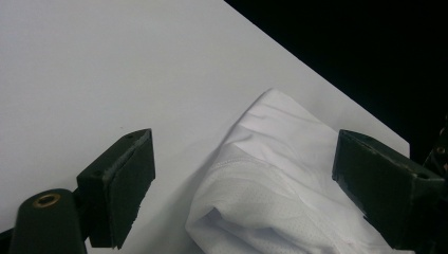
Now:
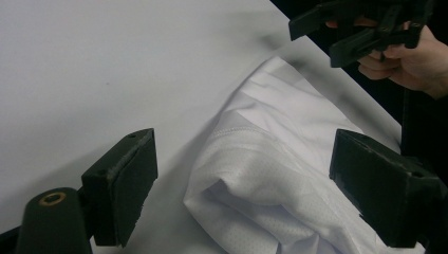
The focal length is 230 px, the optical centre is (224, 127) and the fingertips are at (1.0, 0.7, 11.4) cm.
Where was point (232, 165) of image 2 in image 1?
[225, 194]
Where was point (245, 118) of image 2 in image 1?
[242, 149]
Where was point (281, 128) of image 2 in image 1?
[278, 156]
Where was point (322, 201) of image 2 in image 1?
[311, 223]
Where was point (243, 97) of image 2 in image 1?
[241, 130]
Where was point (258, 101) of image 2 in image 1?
[255, 132]
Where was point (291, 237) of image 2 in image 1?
out of view
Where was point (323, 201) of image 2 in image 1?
[313, 223]
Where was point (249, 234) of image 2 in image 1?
out of view
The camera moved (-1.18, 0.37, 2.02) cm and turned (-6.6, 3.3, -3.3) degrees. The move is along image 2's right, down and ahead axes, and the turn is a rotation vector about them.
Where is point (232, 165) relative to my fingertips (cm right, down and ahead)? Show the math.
Same point in image 1: (225, 194)
Lens distortion: small
Corrected for the turn = (225, 194) rotated by (6.6, -3.3, 3.3) degrees = (209, 166)
Shift in x = 209 - 232 = -23 px
Pixels from centre = 209 - 224 = -15 px
Depth = (focal length × move right - pixels from centre × move ahead) / shift = (230 × (-1.18) - (-15) × 2.02) / (-23) = (-271.4 - (-30.3)) / (-23) = -241.1 / (-23) = 10.5 cm
Right of the camera = (x - centre x) × depth / focal length = (232 - 224) × 10.5 / 230 = 0.4 cm
Down from the camera = (y - centre y) × depth / focal length = (165 - 127) × 10.5 / 230 = 1.7 cm
Offset = (right, down, depth) - fingertips = (0.4, 1.7, 10.5) - (1.0, 0.7, 11.4) = (-0.6, 1.0, -0.9) cm
Between the fingers? yes
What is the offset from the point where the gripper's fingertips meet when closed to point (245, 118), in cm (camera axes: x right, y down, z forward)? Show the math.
Same point in image 1: (242, 149)
Lens distortion: small
Corrected for the turn = (242, 149) rotated by (6.6, -3.3, 3.3) degrees = (228, 123)
Shift in x = 228 - 245 = -17 px
Pixels from centre = 228 - 224 = 4 px
Depth = (focal length × move right - pixels from centre × move ahead) / shift = (230 × (-1.18) - 4 × 2.02) / (-17) = (-271.4 - 8.08) / (-17) = -279.48 / (-17) = 16.4 cm
Right of the camera = (x - centre x) × depth / focal length = (245 - 224) × 16.4 / 230 = 1.5 cm
Down from the camera = (y - centre y) × depth / focal length = (118 - 127) × 16.4 / 230 = -0.6 cm
Offset = (right, down, depth) - fingertips = (1.5, -0.6, 16.4) - (1.0, 0.7, 11.4) = (0.5, -1.3, 5.0) cm
Between the fingers? no
